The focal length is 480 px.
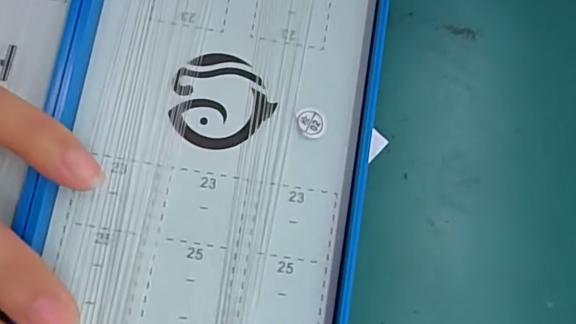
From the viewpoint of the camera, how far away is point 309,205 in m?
0.139

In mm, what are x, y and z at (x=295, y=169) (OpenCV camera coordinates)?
(2, 2, 139)

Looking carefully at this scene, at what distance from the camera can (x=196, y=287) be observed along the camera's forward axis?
5.23 inches

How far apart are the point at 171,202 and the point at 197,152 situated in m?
0.016

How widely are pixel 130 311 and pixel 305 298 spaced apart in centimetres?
4.8

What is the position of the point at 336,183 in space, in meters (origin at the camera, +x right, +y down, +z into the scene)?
(0.014, 0.006, 0.140)

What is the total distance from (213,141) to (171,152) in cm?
1.2

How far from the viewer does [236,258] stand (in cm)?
13.5

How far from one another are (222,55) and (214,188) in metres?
0.040

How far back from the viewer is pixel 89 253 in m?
0.132

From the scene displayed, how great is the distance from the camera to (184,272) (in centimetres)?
13.3

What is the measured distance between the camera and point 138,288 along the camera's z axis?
13.1 cm

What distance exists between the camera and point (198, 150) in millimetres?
138

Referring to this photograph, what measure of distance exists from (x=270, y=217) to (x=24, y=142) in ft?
0.220

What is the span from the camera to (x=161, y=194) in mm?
136

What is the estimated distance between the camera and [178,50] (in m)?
0.142

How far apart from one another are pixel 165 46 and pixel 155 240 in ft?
0.188

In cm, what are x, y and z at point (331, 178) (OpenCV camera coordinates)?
(1.3, 0.5, 14.0)
